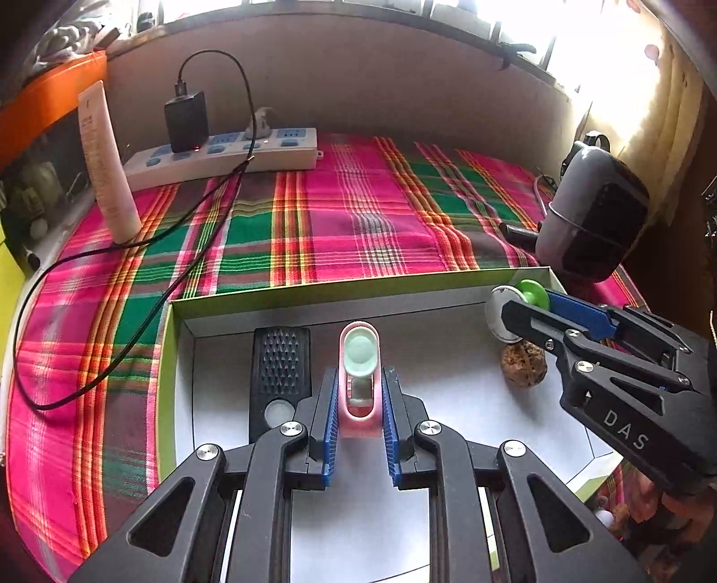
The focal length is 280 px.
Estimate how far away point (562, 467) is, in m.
0.12
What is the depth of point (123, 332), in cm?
13.0
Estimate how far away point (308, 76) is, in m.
0.30
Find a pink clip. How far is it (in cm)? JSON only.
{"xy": [359, 414], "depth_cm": 10.2}
